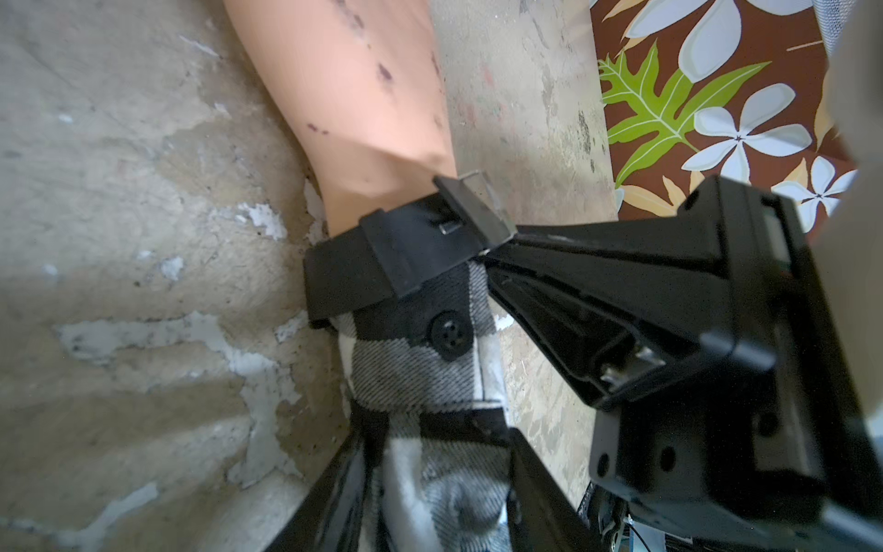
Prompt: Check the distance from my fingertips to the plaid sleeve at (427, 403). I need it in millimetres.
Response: 22 millimetres

